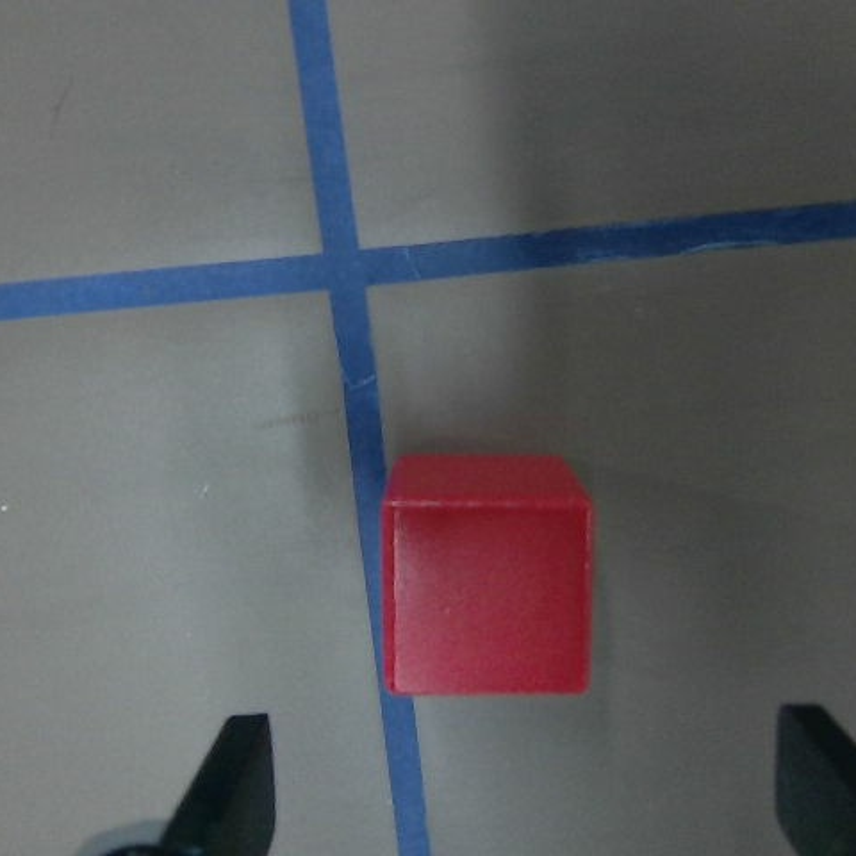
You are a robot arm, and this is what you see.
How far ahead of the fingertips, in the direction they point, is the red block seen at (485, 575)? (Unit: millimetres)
The red block seen at (485, 575) is 20 mm ahead.
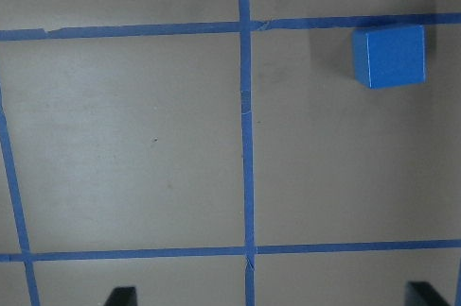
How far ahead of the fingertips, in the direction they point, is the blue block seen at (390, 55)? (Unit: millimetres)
The blue block seen at (390, 55) is 224 mm ahead.
